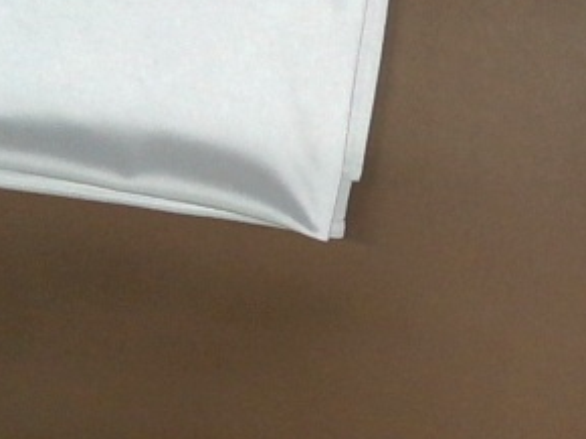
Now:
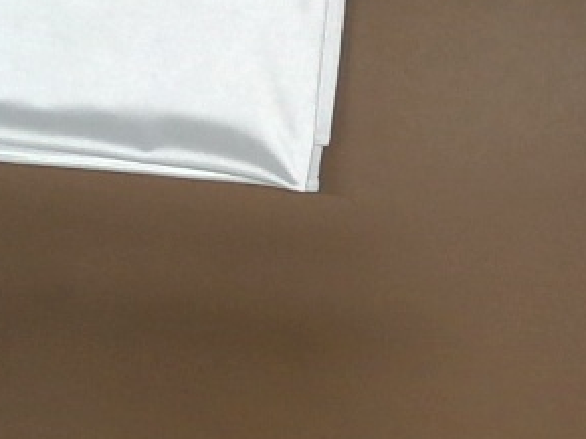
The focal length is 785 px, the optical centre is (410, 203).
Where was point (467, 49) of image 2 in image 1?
[542, 66]
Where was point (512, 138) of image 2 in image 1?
out of view
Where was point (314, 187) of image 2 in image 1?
[338, 232]
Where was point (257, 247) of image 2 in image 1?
[263, 302]
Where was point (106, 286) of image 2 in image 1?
[72, 340]
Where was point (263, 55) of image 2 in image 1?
[281, 62]
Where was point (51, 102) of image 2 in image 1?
[9, 107]
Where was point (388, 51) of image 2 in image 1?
[441, 64]
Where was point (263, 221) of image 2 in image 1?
[272, 270]
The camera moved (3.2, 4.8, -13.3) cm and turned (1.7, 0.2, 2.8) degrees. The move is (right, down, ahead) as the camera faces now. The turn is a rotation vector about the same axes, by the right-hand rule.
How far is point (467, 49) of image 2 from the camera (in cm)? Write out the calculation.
Same point in image 1: (542, 66)
Lens distortion: small
Without the rotation = (542, 66) rotated by (-1.7, -0.2, -2.8) degrees = (532, 84)
Shift in x = 532 - 467 = 65 px
Pixels from centre = 532 - 410 = 122 px
Depth = (focal length * move right - pixels from centre * move ahead) / shift = (785 * 3.2 - 122 * (-13.3)) / 65 = (2512 - (-1622.6)) / 65 = 4134.6 / 65 = 63.6 cm
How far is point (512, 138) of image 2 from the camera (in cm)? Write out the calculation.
Same point in image 1: out of view, so can't triangulate
Depth: about 63.0 cm
